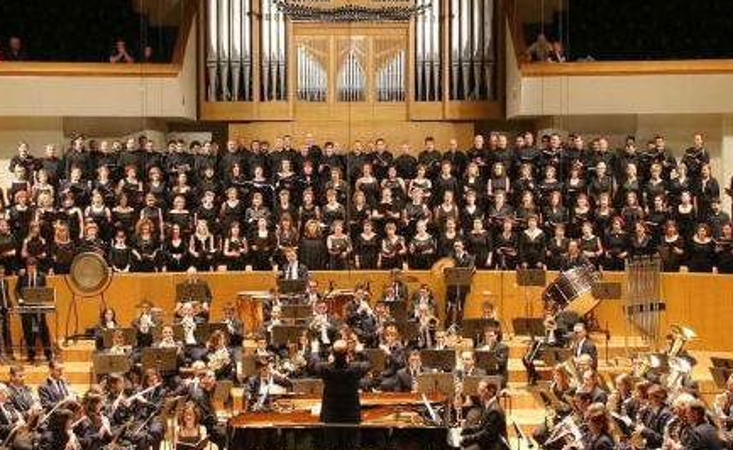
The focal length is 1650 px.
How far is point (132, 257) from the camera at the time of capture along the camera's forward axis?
729 inches

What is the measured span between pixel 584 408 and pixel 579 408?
0.13ft

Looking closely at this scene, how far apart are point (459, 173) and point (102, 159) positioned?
434 centimetres

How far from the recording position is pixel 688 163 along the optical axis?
19740mm

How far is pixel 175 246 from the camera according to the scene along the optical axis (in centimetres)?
1866

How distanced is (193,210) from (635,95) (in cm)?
648

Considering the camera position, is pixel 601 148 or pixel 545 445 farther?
pixel 601 148

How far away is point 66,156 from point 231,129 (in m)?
3.46

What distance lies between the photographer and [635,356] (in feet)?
55.0

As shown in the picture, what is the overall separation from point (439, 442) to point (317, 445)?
0.93m

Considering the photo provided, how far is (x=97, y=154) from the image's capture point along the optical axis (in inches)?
796

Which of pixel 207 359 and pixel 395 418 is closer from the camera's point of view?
pixel 395 418

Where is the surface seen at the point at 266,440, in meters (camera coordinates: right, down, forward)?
(-0.76, 1.64, 12.54)

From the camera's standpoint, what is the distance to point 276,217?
1924 cm

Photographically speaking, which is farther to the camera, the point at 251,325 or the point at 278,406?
the point at 251,325

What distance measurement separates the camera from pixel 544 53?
22.4 metres

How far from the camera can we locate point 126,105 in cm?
2226

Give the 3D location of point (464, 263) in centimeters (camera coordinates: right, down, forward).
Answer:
(109, 42, 1835)

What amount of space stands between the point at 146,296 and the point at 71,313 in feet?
2.77

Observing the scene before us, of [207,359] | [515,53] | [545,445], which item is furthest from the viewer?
[515,53]

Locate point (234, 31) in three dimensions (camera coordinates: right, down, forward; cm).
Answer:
(-183, -269, 2287)

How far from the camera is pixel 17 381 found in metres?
13.8

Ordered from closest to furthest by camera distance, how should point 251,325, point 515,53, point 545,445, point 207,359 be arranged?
point 545,445
point 207,359
point 251,325
point 515,53
